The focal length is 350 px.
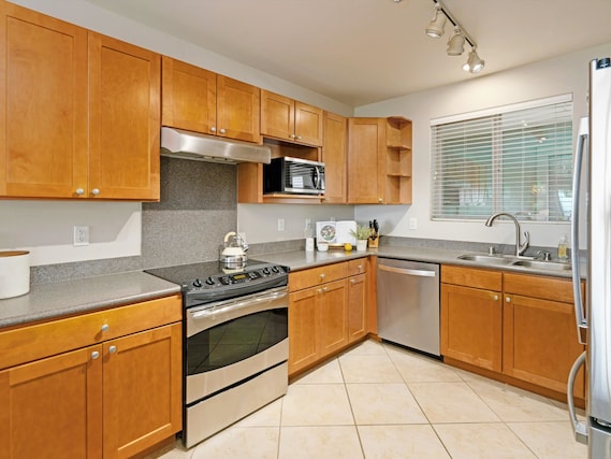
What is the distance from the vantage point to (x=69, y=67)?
1718 millimetres

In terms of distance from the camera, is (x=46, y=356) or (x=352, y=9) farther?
(x=352, y=9)

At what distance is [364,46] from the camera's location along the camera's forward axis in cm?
259

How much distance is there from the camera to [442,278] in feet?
9.29

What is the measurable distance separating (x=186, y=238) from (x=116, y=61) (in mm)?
1202

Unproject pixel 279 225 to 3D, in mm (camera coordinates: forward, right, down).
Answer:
(3283, -244, -41)

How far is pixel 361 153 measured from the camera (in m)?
3.50

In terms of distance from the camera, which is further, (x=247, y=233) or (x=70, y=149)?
(x=247, y=233)

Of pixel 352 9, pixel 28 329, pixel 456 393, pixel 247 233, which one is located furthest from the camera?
pixel 247 233

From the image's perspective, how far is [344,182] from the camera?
3.46 m

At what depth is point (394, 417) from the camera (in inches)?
87.8

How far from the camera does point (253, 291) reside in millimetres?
2194

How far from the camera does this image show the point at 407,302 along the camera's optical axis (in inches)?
120

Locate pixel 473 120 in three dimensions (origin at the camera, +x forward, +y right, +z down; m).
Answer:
(3.26, 1.59, -1.03)

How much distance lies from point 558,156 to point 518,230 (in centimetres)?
67

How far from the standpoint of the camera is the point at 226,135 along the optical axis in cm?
239

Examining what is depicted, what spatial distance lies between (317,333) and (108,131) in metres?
2.00

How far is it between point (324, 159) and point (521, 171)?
1722 mm

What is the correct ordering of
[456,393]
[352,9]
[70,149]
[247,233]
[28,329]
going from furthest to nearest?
[247,233] → [456,393] → [352,9] → [70,149] → [28,329]

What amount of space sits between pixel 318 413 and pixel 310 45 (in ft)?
8.53

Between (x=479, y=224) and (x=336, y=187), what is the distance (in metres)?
1.38

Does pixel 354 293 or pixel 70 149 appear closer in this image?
pixel 70 149

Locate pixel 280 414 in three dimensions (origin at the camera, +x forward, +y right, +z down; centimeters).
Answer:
(226, -16, 121)
